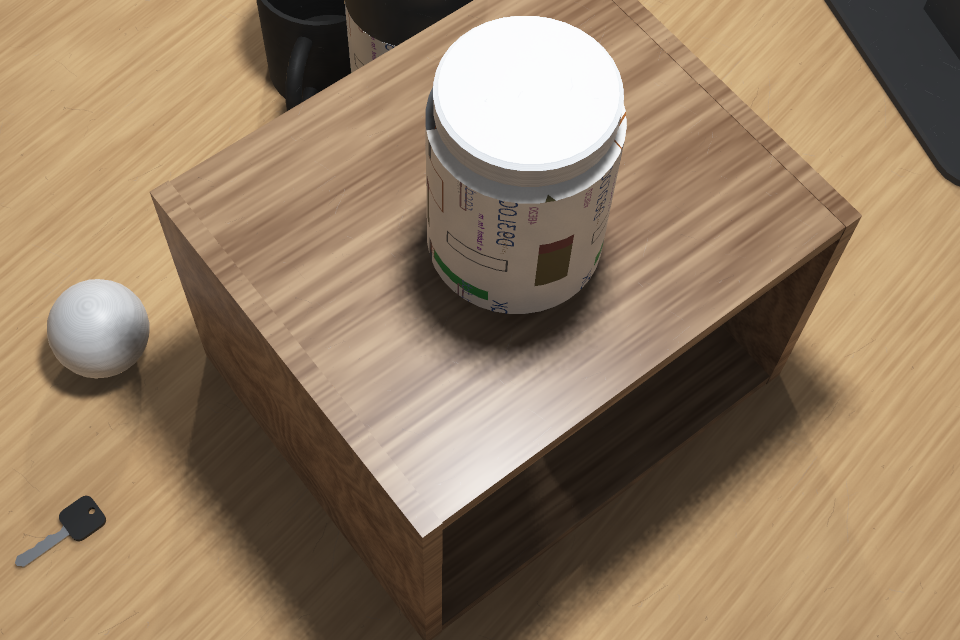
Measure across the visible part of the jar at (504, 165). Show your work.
True size: about 7.8 cm
Endpoints: (426, 165), (619, 165)
Apparent size = 619 - 426 = 193 px
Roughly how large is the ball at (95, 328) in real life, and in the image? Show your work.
True size: about 5.5 cm
Endpoints: (47, 328), (148, 328)
Apparent size = 148 - 47 = 101 px
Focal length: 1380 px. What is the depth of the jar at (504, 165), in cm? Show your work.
Distance = focal length * true size / apparent size = 1380 * 7.8 / 193 = 55.8 cm
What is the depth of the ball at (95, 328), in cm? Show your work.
Distance = focal length * true size / apparent size = 1380 * 5.5 / 101 = 75.1 cm
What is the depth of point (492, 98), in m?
0.539
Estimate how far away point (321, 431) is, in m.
0.638
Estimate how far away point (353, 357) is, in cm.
61.9
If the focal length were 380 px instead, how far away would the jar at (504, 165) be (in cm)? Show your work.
Distance = focal length * true size / apparent size = 380 * 7.8 / 193 = 15.4 cm
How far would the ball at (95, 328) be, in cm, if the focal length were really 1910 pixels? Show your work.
Distance = focal length * true size / apparent size = 1910 * 5.5 / 101 = 104.0 cm
